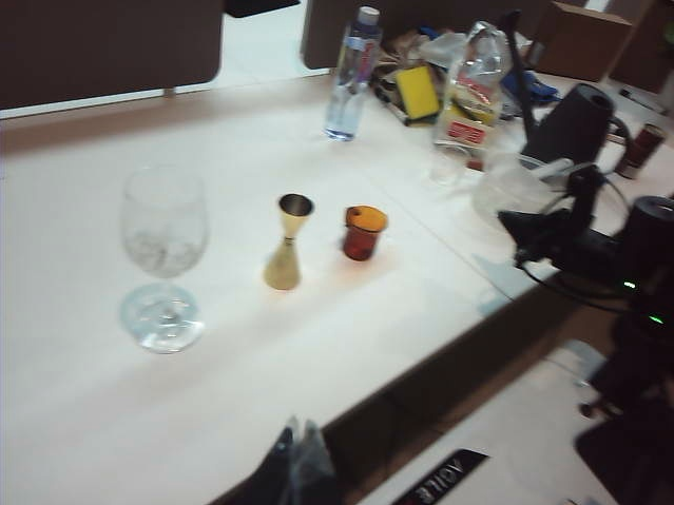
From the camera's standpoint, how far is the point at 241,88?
1.01 metres

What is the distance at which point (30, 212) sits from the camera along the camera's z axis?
2.120 ft

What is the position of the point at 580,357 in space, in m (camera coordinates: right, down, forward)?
(0.334, 0.145, 0.654)

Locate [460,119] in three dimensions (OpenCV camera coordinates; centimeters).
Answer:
(24.6, -26.5, 95.2)

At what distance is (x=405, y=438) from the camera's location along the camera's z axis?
1.16 m

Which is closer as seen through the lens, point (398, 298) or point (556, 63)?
point (398, 298)

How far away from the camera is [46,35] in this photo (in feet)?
2.37

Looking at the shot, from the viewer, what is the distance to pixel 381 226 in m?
0.68

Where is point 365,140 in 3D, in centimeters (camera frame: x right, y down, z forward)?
(5.7, -22.4, 95.9)

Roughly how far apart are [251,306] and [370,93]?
0.70 meters

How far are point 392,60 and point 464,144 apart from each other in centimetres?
28.1

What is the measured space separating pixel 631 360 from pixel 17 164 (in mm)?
857

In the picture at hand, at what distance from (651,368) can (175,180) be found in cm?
54.8

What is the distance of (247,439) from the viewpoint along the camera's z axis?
48.5 centimetres

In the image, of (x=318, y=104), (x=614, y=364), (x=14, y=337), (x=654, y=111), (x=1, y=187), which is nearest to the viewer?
(x=14, y=337)

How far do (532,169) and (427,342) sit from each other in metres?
0.47

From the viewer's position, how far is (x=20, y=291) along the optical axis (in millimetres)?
556

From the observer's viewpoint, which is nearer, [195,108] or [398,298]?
[398,298]

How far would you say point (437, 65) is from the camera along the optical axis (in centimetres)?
105.3

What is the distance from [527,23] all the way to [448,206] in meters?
0.91

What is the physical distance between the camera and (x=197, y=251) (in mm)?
463

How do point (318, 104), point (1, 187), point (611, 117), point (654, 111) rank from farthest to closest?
point (654, 111) → point (318, 104) → point (611, 117) → point (1, 187)
